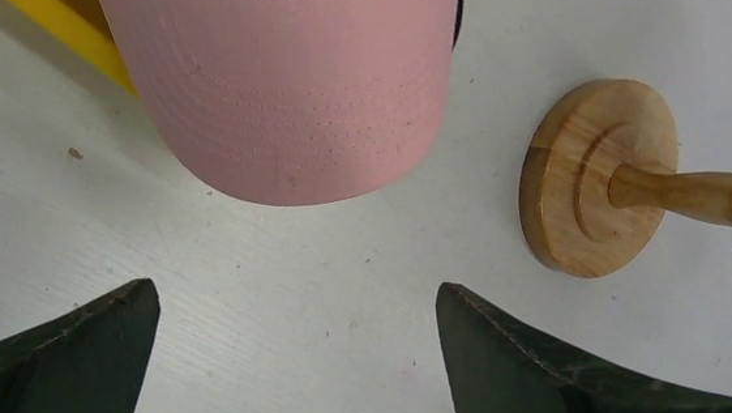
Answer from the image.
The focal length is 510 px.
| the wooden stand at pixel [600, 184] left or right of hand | right |
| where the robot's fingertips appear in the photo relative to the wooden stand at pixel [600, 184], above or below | below |
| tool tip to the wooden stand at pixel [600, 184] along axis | 189 mm |
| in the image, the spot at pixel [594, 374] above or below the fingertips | below |
